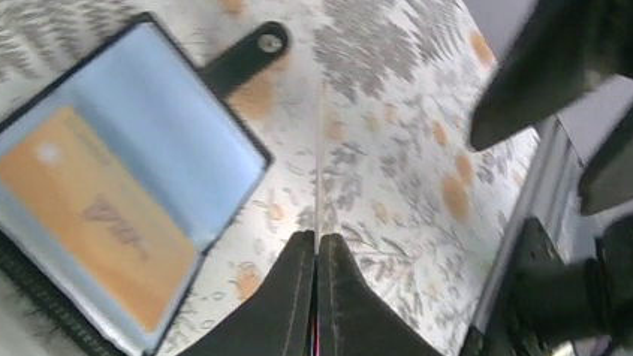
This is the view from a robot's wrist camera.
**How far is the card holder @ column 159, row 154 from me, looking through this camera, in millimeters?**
The estimated depth of the card holder @ column 159, row 154 from the camera is 293 mm.

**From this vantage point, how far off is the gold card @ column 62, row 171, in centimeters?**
Along the camera's viewing axis, the gold card @ column 62, row 171 is 24 cm out.

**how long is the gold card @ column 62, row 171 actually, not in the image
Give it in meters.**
End to end, the gold card @ column 62, row 171 spans about 0.08 m.

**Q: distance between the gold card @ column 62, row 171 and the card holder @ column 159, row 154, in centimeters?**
The distance of the gold card @ column 62, row 171 from the card holder @ column 159, row 154 is about 5 cm.

